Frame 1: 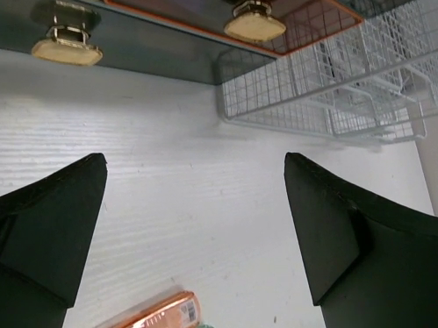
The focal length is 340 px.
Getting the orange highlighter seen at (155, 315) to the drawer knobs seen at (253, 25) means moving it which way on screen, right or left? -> Right
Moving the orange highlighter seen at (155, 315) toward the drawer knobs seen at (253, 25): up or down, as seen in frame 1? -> Up
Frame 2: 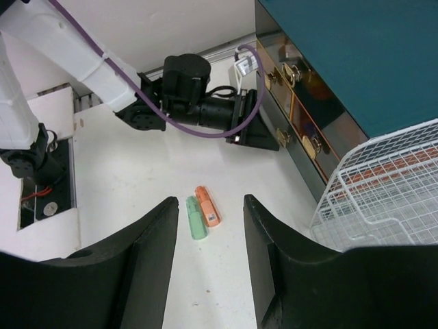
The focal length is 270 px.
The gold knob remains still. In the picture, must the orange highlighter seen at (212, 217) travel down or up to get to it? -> Up
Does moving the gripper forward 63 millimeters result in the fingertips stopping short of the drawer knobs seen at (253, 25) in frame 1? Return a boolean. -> True
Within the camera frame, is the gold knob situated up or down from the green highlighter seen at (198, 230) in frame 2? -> Up
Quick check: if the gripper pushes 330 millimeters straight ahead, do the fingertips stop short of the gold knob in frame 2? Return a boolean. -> False
